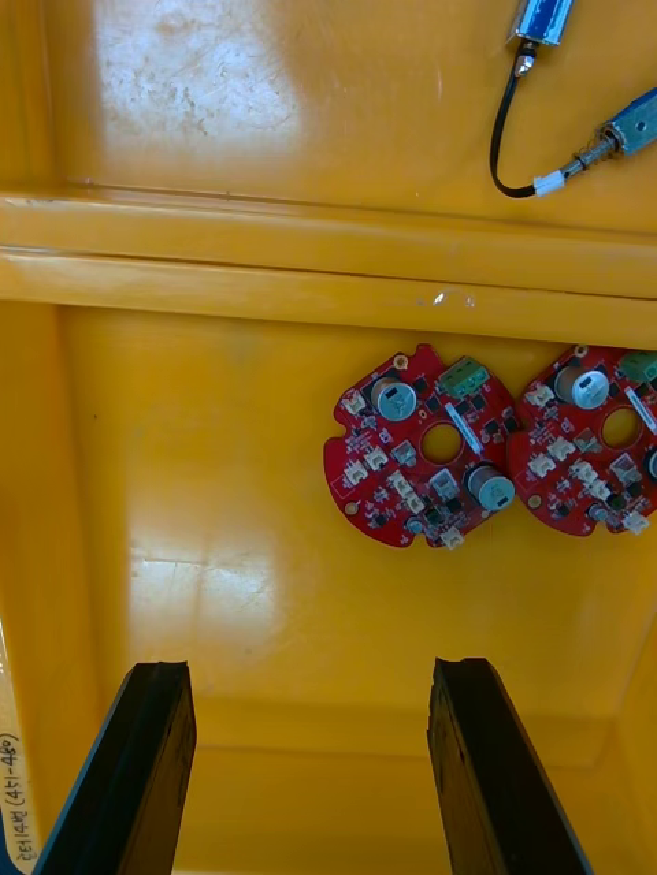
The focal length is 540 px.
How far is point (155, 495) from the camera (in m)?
0.261
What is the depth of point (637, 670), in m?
0.295
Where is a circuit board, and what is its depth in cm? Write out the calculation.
Location: (382, 479)
Opposite edges: (412, 540), (430, 346)
Apparent size = √((430 − 412)² + (540 − 346)²) = 195 px
Physical size ≈ 9.0 cm
Distance = focal length × physical size / apparent size = 540 × 9.0 / 195 = 24.9 cm
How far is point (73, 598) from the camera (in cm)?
26.7
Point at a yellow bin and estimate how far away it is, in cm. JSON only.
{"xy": [190, 256], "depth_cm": 16.0}
